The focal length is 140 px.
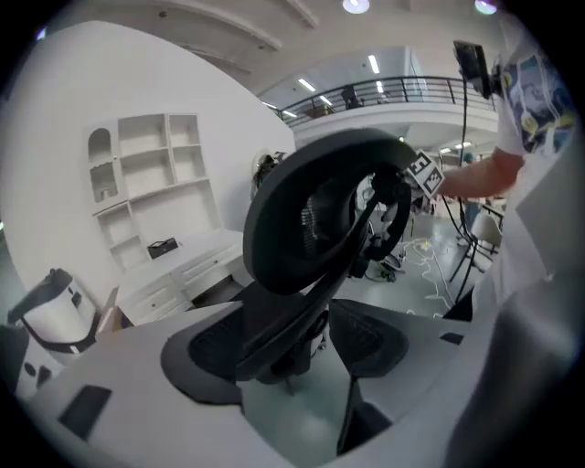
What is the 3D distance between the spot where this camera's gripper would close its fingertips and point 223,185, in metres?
1.542

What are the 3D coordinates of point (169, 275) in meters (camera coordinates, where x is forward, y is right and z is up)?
(0.669, -0.755, -0.260)

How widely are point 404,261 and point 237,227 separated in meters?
2.190

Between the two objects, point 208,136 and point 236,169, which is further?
point 236,169

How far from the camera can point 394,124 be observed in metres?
2.774

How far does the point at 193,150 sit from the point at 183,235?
0.863 m

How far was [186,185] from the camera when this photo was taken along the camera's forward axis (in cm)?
110.7

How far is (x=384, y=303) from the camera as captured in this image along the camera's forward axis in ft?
3.528

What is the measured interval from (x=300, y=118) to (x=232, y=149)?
4354 millimetres

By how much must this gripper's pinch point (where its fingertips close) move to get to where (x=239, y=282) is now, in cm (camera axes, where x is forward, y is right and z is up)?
(157.9, -68.5, -59.3)

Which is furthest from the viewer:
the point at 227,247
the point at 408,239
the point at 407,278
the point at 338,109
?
the point at 338,109

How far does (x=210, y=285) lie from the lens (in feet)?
4.683

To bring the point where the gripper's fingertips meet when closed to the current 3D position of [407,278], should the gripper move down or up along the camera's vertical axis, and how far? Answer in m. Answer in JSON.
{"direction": "down", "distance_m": 0.458}

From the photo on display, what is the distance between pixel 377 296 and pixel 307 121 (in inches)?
199.22

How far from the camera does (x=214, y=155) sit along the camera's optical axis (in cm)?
119.8

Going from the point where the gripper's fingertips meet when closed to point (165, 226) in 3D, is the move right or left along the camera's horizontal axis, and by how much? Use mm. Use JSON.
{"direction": "left", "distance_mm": 1218}

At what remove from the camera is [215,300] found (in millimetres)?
1380

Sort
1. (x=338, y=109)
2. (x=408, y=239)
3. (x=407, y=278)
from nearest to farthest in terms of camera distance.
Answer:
(x=407, y=278)
(x=408, y=239)
(x=338, y=109)

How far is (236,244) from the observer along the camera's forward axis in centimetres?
104.8

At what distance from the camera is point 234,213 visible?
4.916ft

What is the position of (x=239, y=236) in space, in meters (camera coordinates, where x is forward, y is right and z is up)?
(1.093, -0.433, -0.021)

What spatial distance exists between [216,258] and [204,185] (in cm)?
82.6

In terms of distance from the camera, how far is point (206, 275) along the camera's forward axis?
0.859m

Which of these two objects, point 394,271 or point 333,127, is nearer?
point 394,271

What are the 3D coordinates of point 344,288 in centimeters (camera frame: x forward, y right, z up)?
(138.0, 56.8, -59.3)

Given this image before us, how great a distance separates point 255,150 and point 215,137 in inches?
23.80

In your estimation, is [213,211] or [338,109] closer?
[213,211]
